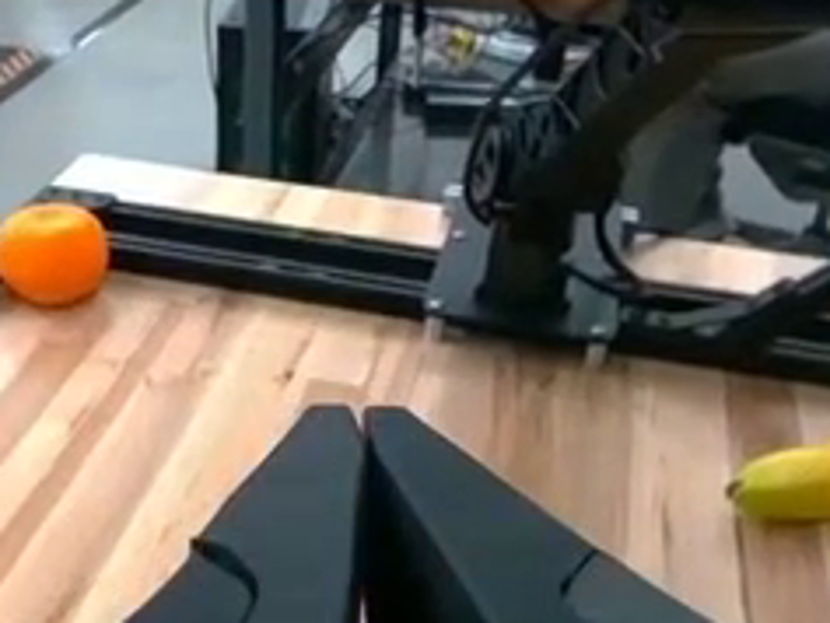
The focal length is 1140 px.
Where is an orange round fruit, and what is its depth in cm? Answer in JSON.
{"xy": [50, 239], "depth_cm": 78.0}
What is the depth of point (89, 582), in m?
0.568
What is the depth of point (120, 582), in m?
0.568
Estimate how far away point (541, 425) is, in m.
0.688
